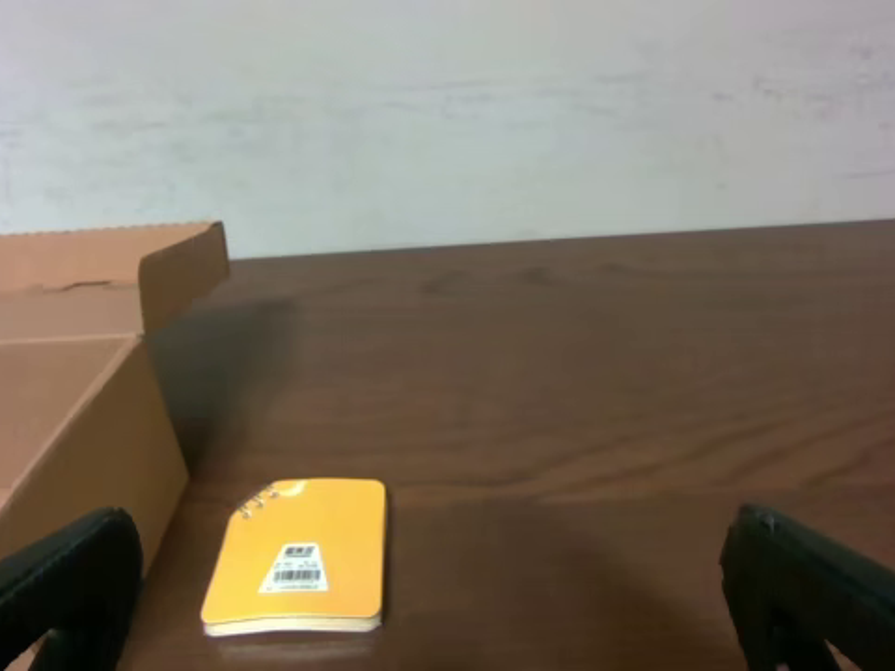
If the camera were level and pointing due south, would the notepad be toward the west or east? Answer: East.
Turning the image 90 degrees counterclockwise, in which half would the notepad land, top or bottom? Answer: Bottom.
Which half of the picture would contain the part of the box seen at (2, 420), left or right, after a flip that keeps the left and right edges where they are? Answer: Left.
